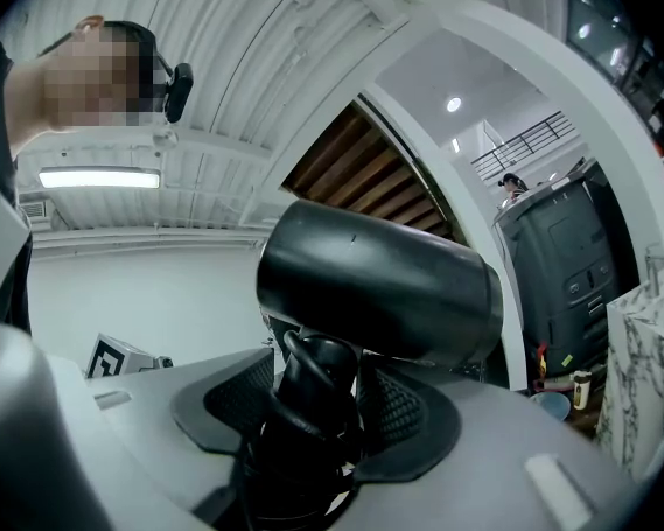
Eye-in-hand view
<question>Which is the far one, the point at column 266, row 195 or the point at column 354, row 356? Answer in a sentence.</question>
<answer>Checking the point at column 266, row 195 against the point at column 354, row 356, the farther from the camera turns out to be the point at column 266, row 195.</answer>
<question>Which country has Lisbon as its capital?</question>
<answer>Portugal</answer>
<question>Can you tell how far the point seen at column 378, row 283 is from the camera? Report lengths in centimeters. Answer in a sentence.</question>
<answer>The depth of the point seen at column 378, row 283 is 6.7 cm.</answer>
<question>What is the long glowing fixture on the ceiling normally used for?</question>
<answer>It is used to light up the room.</answer>
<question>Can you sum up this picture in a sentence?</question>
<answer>A robot gripper's camera looks out at a dark cylindrical object between its textured pads, with a person, a white ceiling and an arched opening around it.</answer>
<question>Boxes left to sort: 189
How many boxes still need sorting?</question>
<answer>189 boxes</answer>
<question>When you look at this picture and think about how far things are from the camera, which would you say is nearer, the point at column 398, row 288 or the point at column 180, row 314? Answer in a sentence.</question>
<answer>Comparing how far the point at column 398, row 288 and the point at column 180, row 314 are from the camera, the nearer is the point at column 398, row 288.</answer>
<question>Which has the lower depth value, the point at column 351, row 152 or the point at column 395, row 363? Answer in a sentence.</question>
<answer>Of the point at column 351, row 152 and the point at column 395, row 363, the lower depth value goes to the point at column 395, row 363.</answer>
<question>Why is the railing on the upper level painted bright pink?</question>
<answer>The railing isn't pink; it is dark.</answer>
